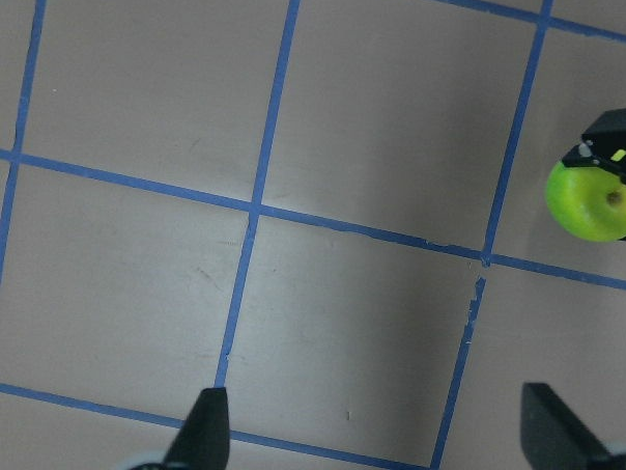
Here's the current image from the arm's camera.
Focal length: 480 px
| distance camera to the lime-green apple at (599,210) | 15.5 inches. |
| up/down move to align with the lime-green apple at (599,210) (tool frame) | 1.6 inches up. |
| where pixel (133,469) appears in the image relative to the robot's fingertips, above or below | Below. |
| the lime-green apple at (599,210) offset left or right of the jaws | 8.0 inches right. |
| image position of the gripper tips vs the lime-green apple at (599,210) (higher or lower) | Lower. |
